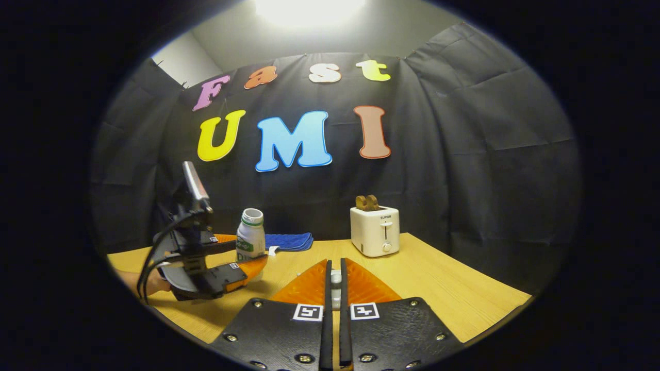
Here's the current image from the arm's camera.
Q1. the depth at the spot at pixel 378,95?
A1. Approximately 767 mm.

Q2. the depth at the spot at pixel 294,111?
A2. Approximately 749 mm.

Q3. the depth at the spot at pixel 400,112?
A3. Approximately 737 mm.

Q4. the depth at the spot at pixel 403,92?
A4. Approximately 737 mm.

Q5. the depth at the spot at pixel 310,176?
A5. Approximately 719 mm.

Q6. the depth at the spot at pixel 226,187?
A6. Approximately 701 mm.

